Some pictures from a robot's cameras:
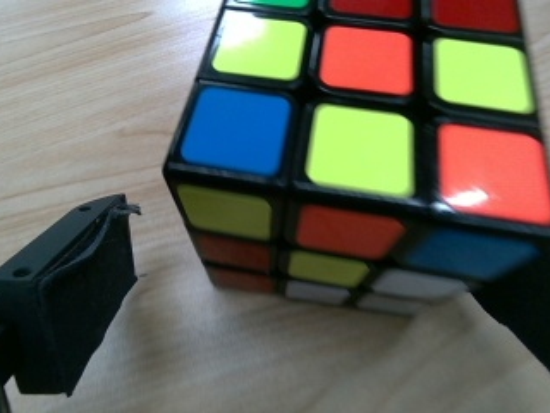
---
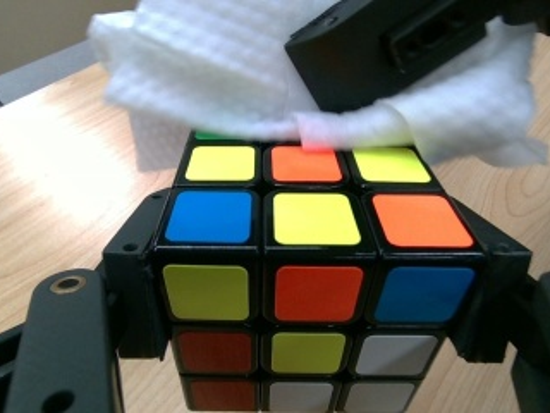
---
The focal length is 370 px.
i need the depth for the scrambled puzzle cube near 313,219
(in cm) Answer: Approx. 6.2 centimeters.
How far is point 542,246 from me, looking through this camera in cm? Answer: Approx. 21.3 centimeters.
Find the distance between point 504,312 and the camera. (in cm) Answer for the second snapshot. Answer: Approx. 6.5 centimeters.
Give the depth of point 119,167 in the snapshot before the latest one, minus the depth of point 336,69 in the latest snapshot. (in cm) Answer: 3.5 centimeters.
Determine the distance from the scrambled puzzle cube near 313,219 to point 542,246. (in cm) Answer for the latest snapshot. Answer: Approx. 20.8 centimeters.
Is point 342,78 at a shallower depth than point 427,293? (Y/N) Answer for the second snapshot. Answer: N.
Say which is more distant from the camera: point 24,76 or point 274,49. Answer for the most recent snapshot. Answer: Point 24,76.
